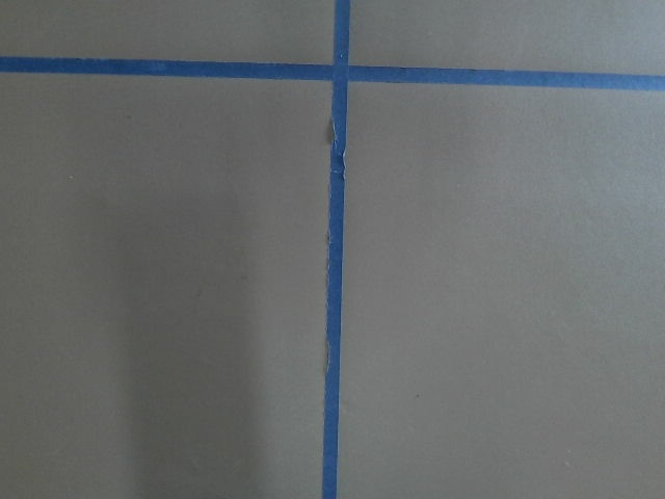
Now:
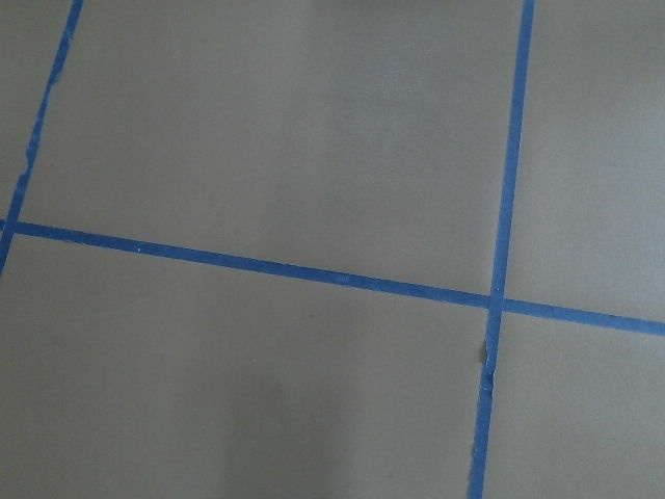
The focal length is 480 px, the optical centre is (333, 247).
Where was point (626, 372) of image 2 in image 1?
[488, 132]
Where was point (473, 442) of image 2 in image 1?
[328, 230]
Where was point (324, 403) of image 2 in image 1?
[160, 213]
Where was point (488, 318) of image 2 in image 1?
[333, 91]
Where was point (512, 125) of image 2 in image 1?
out of view
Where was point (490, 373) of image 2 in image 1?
[340, 154]
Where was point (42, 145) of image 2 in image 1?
out of view
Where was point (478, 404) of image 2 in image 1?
[330, 189]
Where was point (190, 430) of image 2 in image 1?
[16, 264]
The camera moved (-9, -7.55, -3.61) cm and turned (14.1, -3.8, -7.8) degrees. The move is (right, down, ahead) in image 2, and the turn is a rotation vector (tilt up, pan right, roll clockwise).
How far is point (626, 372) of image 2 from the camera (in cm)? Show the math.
Same point in image 1: (488, 132)
Lens distortion: small
With the camera's turn undone = (488, 132) rotated by (-14.1, 3.8, 7.8) degrees = (526, 275)
Disparity in x = 526 - 626 = -100 px
Pixels from centre = 526 - 333 = 193 px
Depth = (focal length * move right - pixels from centre * move ahead) / disparity = (480 * (-9) - 193 * (-3.61)) / (-100) = (-4320 - (-696.73)) / (-100) = -3623.27 / (-100) = 36.2 cm
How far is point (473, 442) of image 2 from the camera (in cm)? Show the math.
Same point in image 1: (328, 230)
Lens distortion: small
With the camera's turn undone = (328, 230) rotated by (-14.1, 3.8, 7.8) degrees = (354, 351)
Disparity in x = 354 - 473 = -119 px
Pixels from centre = 354 - 333 = 21 px
Depth = (focal length * move right - pixels from centre * move ahead) / disparity = (480 * (-9) - 21 * (-3.61)) / (-119) = (-4320 - (-75.81)) / (-119) = -4244.19 / (-119) = 35.7 cm
